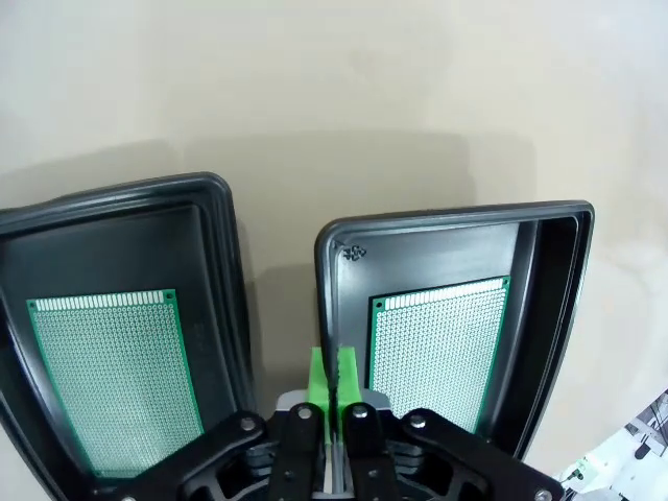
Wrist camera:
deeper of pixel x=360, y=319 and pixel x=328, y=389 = Pixel x=360, y=319.
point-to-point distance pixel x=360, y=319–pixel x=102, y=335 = 4.8 inches.
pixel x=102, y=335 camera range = 6.0 inches.
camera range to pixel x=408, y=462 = 4.1 inches.
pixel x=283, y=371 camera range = 7.5 inches.
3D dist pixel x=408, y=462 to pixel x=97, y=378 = 6.0 inches.
